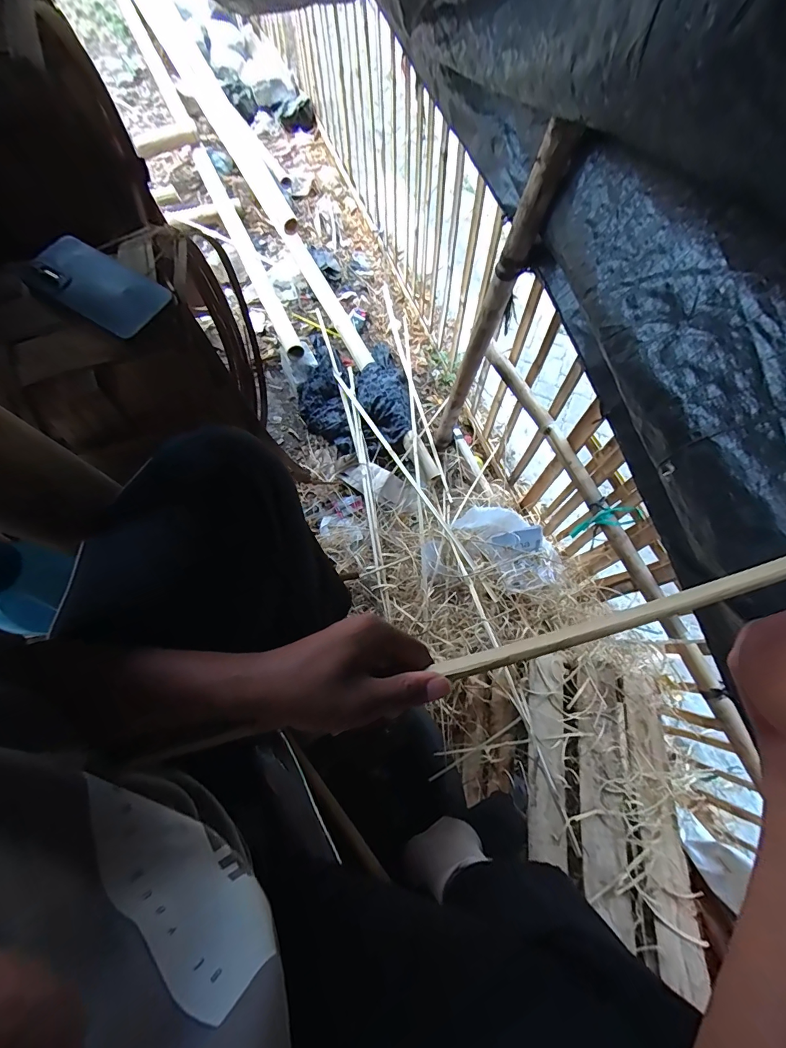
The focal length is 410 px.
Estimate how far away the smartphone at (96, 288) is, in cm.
43.1
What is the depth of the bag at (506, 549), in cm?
117.7
